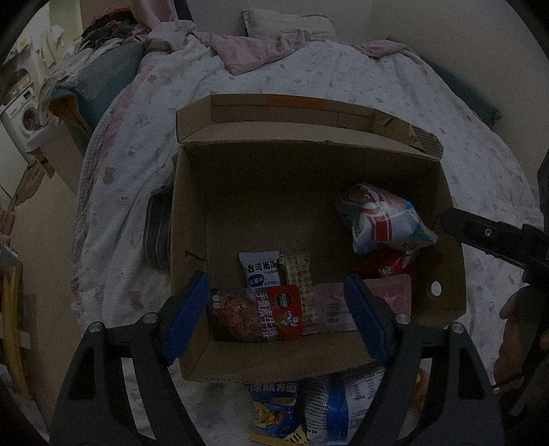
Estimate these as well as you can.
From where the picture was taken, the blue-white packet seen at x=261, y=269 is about 21.9 cm away.
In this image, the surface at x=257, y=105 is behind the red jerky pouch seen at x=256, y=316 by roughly 10.0 cm.
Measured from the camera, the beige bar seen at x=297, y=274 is 22.5 cm away.
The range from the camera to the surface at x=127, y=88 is 28.3 cm.
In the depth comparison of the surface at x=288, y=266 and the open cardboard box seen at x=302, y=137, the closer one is the open cardboard box seen at x=302, y=137.
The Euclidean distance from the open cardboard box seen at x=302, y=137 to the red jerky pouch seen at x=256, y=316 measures 17.5 cm.
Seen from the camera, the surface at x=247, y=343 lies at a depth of 19.3 cm.
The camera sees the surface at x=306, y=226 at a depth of 25.3 cm.
